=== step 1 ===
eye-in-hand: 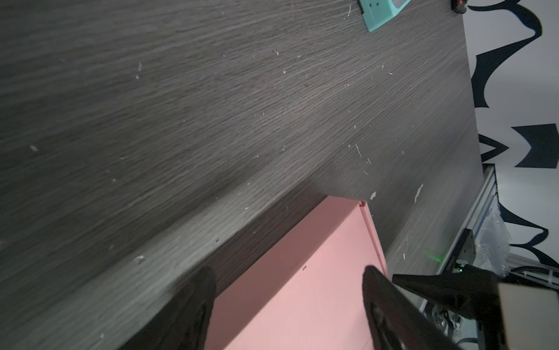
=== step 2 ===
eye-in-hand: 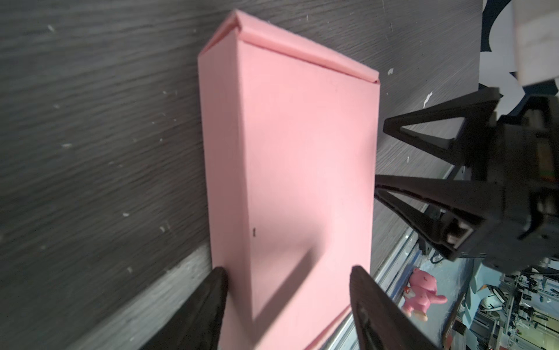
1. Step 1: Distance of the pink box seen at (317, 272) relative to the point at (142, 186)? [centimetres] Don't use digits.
twelve centimetres
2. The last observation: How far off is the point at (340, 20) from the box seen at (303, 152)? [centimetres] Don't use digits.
thirteen centimetres
